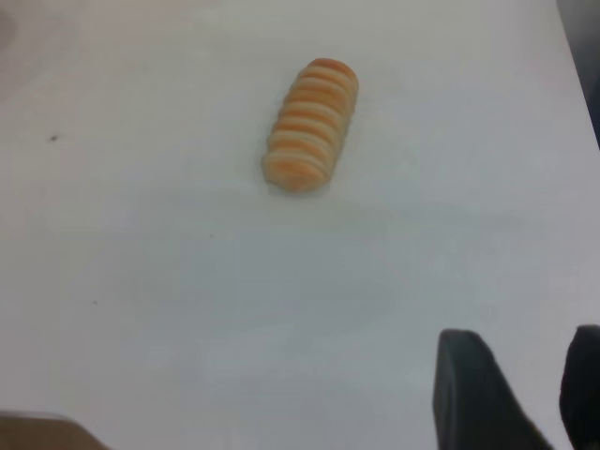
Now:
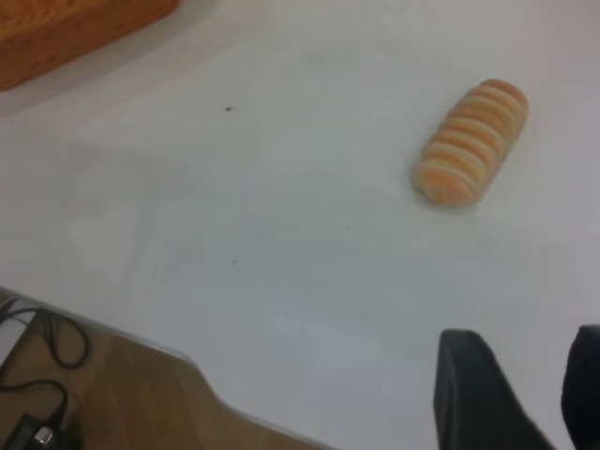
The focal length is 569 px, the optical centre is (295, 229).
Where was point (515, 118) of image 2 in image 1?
[347, 93]
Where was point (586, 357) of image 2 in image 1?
on the gripper
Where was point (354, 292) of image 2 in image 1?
[232, 298]
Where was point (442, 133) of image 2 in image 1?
[283, 121]
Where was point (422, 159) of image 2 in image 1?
[269, 150]
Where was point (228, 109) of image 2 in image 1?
[53, 138]
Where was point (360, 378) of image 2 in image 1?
[255, 384]
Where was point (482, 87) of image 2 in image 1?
[311, 68]
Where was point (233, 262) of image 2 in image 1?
[96, 299]
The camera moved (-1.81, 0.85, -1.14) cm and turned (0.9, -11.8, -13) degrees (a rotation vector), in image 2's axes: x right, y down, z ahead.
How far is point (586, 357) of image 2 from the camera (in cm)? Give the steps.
In image 1: it moves with the camera, so can't triangulate
Depth by eye ≈ 12.0 cm
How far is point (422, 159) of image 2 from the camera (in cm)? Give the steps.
In image 1: (269, 150)
Lens distortion: small
With the camera's turn undone = (269, 150) rotated by (-0.9, 11.8, 13) degrees = (404, 167)
Disparity in x = 404 - 422 = -18 px
Pixels from centre = 404 - 295 = 109 px
Depth = (focal length * move right - pixels from centre * move ahead) / disparity = (569 * (-1.81) - 109 * (-1.14)) / (-18) = (-1029.89 - (-124.26)) / (-18) = -905.63 / (-18) = 50.3 cm
